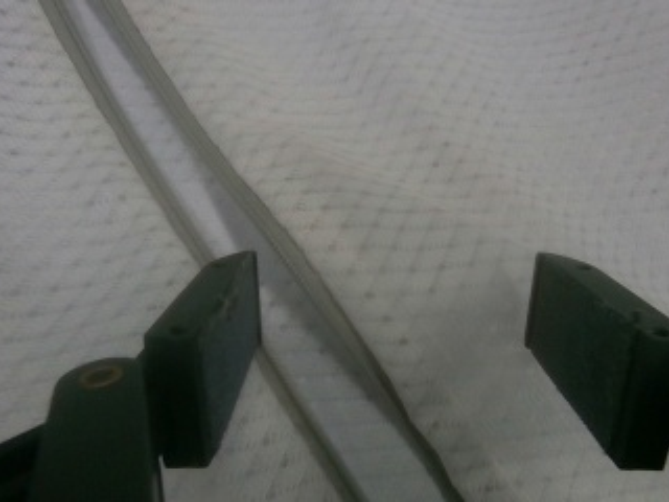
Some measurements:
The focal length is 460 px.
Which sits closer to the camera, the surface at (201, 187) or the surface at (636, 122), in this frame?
surface at (201, 187)
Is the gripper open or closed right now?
The gripper is open, with a wide gap between its two fingers.
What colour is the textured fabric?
The fabric is a pale white or light grey.
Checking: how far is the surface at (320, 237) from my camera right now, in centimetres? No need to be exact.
14
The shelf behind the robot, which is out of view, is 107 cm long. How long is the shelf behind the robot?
107 cm
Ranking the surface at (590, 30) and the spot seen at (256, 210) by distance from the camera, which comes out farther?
surface at (590, 30)
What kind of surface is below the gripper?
A pale, textured fabric surface
